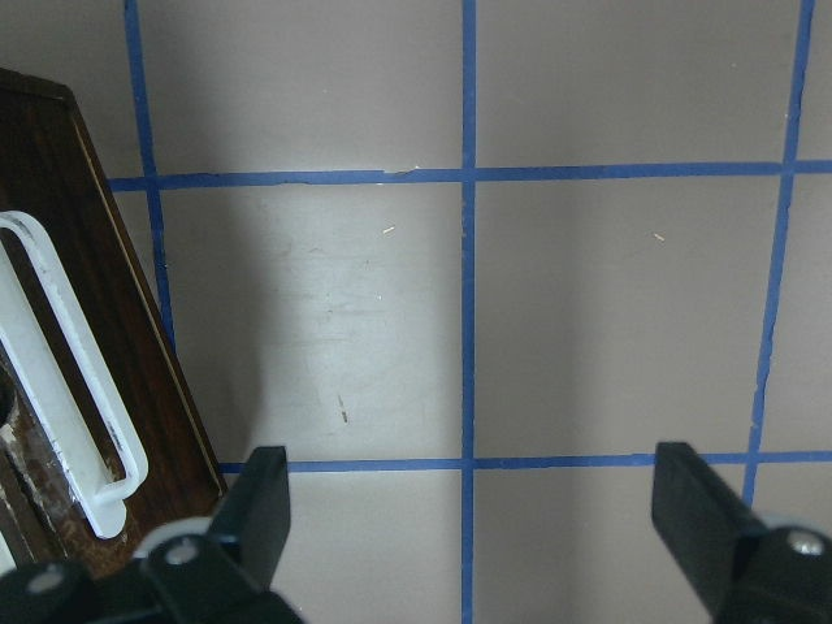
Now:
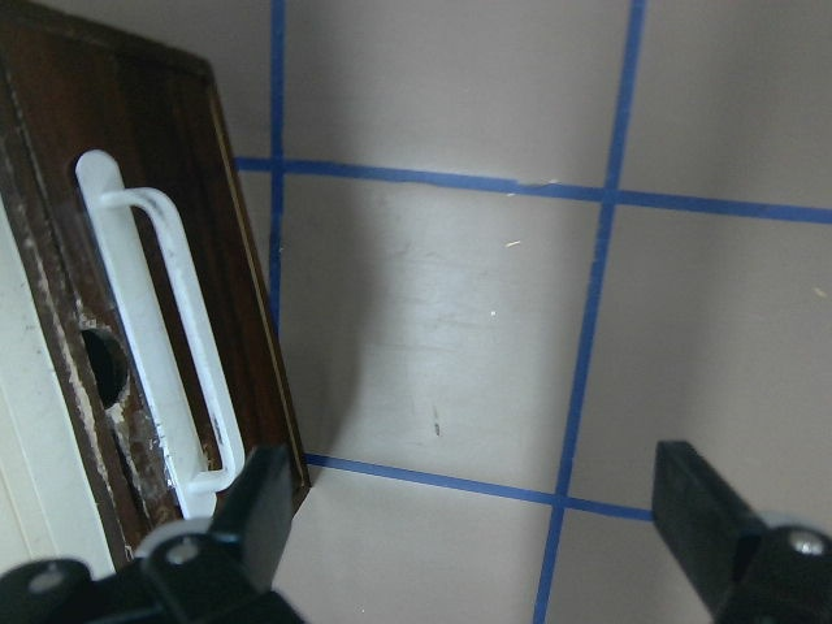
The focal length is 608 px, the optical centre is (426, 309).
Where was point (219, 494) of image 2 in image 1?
[126, 502]
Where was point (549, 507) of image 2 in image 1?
[459, 472]
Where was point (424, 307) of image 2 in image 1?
[315, 301]
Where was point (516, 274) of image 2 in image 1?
[396, 258]
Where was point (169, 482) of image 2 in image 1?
[73, 497]
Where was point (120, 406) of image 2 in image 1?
[10, 426]
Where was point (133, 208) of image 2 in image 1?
[1, 231]
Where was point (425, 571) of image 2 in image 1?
[354, 555]
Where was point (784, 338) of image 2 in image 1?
[638, 284]
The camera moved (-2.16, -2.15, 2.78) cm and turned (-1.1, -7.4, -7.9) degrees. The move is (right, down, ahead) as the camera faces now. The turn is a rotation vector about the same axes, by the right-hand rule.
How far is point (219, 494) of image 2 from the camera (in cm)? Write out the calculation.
Match in image 1: (126, 502)
Lens distortion: small
Without the rotation = (126, 502) rotated by (1.1, 7.4, 7.9) degrees = (198, 444)
Disparity in y = 444 - 494 = -50 px
Pixels from centre = 444 - 309 = 135 px
Depth = (focal length * move down - pixels from centre * move ahead) / disparity = (608 * (-2.15) - 135 * 2.78) / (-50) = (-1307.2 - 375.3) / (-50) = -1682.5 / (-50) = 33.6 cm
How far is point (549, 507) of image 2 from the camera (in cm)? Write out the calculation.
Match in image 1: (459, 472)
Lens distortion: small
Without the rotation = (459, 472) rotated by (1.1, 7.4, 7.9) degrees = (516, 470)
Disparity in y = 470 - 507 = -37 px
Pixels from centre = 470 - 309 = 161 px
Depth = (focal length * move down - pixels from centre * move ahead) / disparity = (608 * (-2.15) - 161 * 2.78) / (-37) = (-1307.2 - 447.58) / (-37) = -1754.78 / (-37) = 47.4 cm
